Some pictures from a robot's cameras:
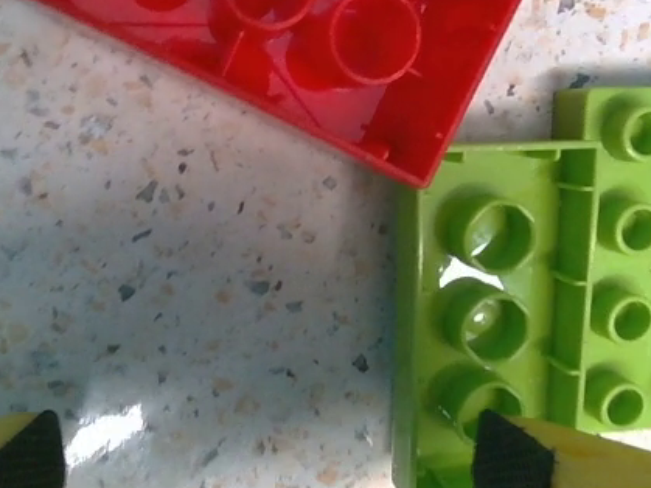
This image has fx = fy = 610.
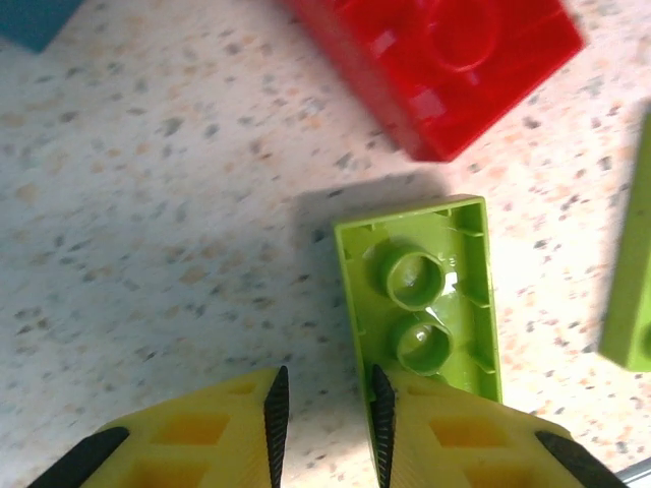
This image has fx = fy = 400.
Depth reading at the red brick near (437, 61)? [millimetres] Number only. 66
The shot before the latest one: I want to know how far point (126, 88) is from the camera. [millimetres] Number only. 95
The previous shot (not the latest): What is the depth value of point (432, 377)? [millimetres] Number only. 110
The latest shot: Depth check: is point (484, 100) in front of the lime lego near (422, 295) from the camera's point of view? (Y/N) Y
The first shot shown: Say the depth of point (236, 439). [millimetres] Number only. 113
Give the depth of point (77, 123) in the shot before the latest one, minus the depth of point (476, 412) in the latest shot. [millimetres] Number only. 25
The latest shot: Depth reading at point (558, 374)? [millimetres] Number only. 108
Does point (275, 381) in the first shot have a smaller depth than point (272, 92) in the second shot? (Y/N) N
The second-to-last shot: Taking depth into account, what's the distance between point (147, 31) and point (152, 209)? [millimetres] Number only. 29
